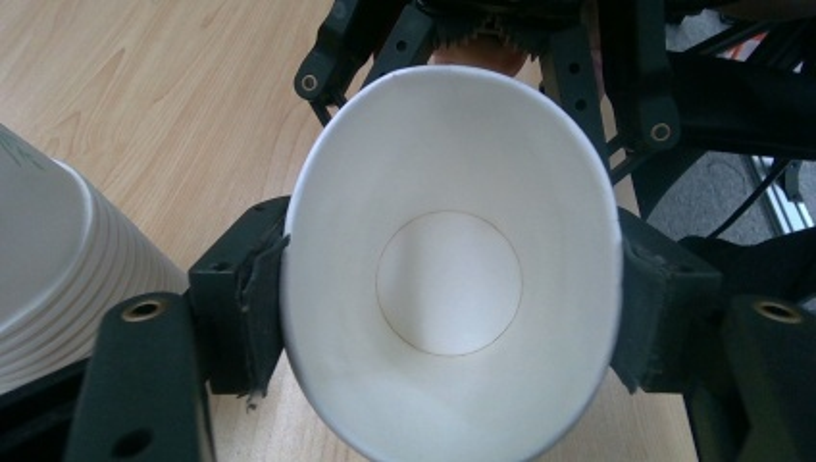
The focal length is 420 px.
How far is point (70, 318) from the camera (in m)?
0.128
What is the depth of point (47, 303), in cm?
11.9
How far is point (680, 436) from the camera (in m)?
0.191
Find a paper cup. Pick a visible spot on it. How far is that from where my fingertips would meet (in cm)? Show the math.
Where the fingertips would meet: at (445, 238), depth ≈ 11.2 cm
Paper cup: at (453, 280), depth ≈ 10.5 cm
Forward = object depth - fingertip depth = 10.5 - 11.2 = -0.7 cm
Right of the fingertips ≈ 0.1 cm
Down from the fingertips ≈ 1.0 cm
Total distance = sqrt(forward^2 + right^2 + down^2) = sqrt((-0.7)^2 + 0.1^2 + 1.0^2) = 1.2 cm
